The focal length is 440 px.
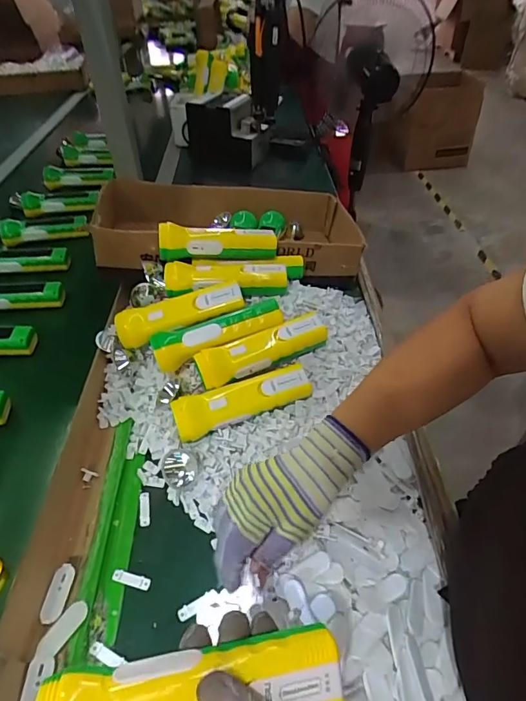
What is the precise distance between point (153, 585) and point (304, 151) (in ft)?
3.716

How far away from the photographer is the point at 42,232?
36.24 inches

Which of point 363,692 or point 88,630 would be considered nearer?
point 363,692

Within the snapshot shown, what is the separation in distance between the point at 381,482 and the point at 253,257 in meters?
0.350

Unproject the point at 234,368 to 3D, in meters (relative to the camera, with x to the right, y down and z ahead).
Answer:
(-0.033, 0.021, 0.526)

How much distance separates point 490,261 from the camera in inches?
86.96

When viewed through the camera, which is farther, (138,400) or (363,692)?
(138,400)

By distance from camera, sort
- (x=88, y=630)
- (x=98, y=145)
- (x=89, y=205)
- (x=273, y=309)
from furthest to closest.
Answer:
(x=98, y=145), (x=89, y=205), (x=273, y=309), (x=88, y=630)

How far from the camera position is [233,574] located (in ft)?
1.186

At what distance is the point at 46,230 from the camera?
92.2 cm

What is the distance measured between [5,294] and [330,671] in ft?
2.416

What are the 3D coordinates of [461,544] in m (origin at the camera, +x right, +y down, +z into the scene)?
(0.144, 0.140, 0.321)

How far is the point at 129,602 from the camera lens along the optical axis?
414 millimetres

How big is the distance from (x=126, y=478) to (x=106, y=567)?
9.8 centimetres

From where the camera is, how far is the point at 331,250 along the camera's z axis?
2.262ft

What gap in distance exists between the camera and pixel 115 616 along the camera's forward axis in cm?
40.5

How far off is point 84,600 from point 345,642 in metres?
0.236

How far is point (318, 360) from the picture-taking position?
1.874 ft

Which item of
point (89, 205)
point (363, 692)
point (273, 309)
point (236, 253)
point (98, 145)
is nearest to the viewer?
point (363, 692)

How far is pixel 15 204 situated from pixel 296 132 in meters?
0.938

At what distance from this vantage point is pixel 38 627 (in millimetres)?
390

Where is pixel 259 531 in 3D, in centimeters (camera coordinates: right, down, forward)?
(-0.3, 14.6, 35.7)

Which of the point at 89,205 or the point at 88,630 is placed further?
the point at 89,205
